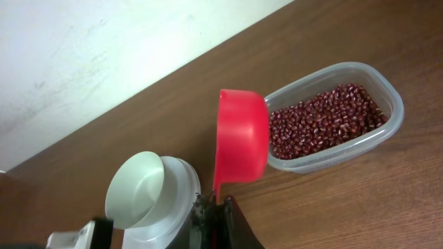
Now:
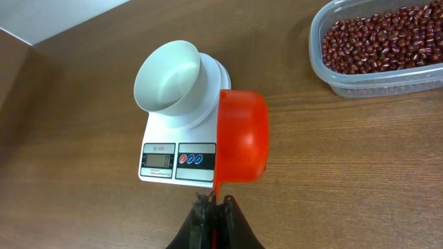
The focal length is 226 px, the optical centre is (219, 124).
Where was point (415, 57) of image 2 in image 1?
[339, 132]
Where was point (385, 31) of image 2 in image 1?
[311, 114]
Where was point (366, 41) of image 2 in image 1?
[299, 125]
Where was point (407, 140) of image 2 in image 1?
[365, 203]
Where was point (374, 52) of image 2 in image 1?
[308, 132]
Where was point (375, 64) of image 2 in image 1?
[312, 143]
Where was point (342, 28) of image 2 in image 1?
[278, 116]
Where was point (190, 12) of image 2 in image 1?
[155, 118]
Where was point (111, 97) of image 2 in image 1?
[86, 214]
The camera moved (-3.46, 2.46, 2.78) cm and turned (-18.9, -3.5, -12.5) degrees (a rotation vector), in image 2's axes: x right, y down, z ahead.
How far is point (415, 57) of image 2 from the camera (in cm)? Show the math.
Match in image 1: (339, 132)
Lens distortion: small
Corrected for the turn = (339, 132) rotated by (18.9, 3.5, 12.5) degrees = (364, 85)
Shift in x = 364 - 415 = -51 px
Pixels from centre = 364 - 219 = 145 px
Depth = (focal length * move right - pixels from centre * move ahead) / shift = (226 * (-3.46) - 145 * 2.78) / (-51) = (-781.96 - 403.1) / (-51) = -1185.06 / (-51) = 23.2 cm
